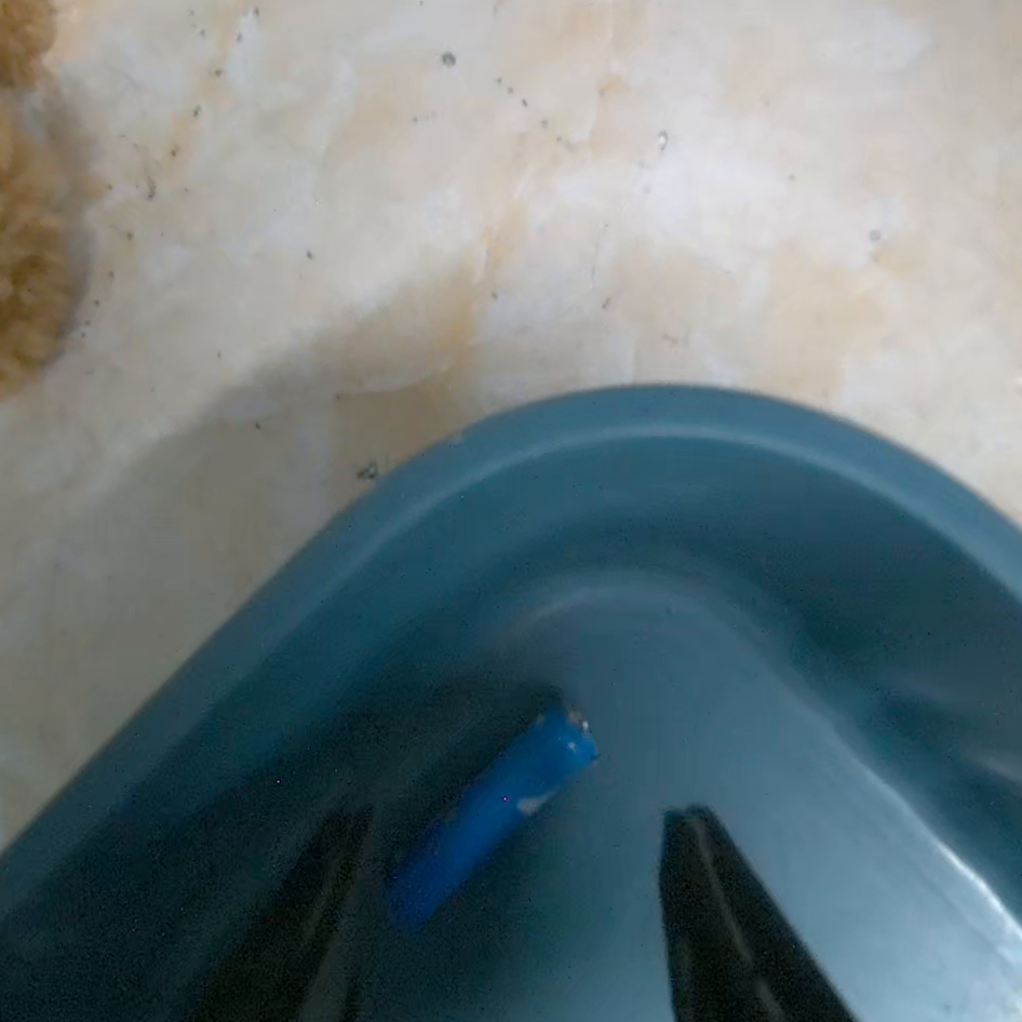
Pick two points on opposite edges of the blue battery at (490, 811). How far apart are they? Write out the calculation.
Real size ~ 4.3 cm
Edge pixels: (391, 907), (585, 720)
Apparent size = sqrt((585 - 391)**2 + (907 - 720)**2) = 269 px
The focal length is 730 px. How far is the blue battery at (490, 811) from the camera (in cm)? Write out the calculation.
Depth = focal length * real size / apparent size = 730 * 4.3 / 269 = 11.7 cm
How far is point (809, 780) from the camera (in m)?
0.12
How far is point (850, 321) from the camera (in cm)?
14.4
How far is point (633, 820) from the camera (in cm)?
12.5
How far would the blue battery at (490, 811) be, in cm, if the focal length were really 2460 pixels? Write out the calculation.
Depth = focal length * real size / apparent size = 2460 * 4.3 / 269 = 39.3 cm
